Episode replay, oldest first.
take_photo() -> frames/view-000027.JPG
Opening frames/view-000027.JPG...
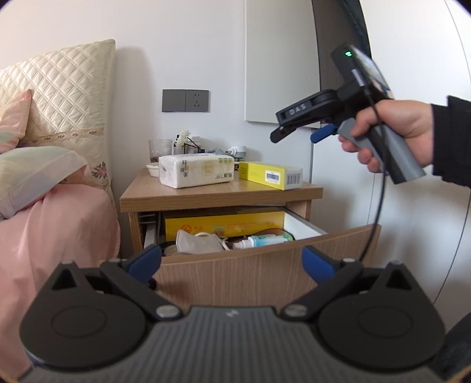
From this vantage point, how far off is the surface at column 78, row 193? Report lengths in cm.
Approximately 44.2 centimeters.
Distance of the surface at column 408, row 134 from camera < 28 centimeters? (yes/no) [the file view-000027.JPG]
Yes.
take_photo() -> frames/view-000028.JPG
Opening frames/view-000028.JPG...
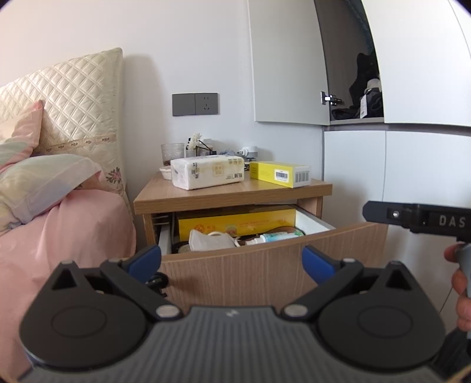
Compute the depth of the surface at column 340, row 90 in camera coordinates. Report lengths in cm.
Approximately 83.8 centimeters.
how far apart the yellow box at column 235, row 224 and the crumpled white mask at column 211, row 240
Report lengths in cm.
Approximately 8.2 centimeters.
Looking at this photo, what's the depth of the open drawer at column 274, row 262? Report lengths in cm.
Approximately 24.4 centimeters.
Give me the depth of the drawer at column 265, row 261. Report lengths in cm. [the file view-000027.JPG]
Approximately 23.3 centimeters.
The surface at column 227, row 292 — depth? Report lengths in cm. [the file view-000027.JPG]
Approximately 22.7 centimeters.
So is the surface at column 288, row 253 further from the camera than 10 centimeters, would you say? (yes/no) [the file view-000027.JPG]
Yes.
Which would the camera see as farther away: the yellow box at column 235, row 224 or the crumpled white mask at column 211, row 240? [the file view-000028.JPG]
The yellow box.
